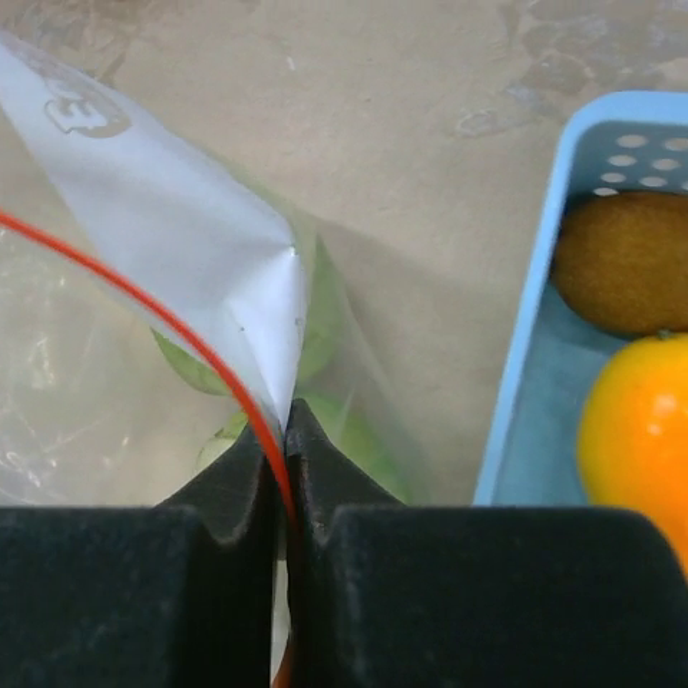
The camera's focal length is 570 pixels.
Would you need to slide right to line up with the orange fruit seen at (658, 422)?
Yep.
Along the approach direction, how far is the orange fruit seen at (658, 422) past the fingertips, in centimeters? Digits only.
2.6
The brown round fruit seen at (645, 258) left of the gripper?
Nope.
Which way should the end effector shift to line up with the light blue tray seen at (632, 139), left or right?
right
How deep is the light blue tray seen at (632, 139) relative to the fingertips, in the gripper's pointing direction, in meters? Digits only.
0.102
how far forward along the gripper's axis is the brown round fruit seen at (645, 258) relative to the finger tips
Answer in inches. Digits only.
3.2
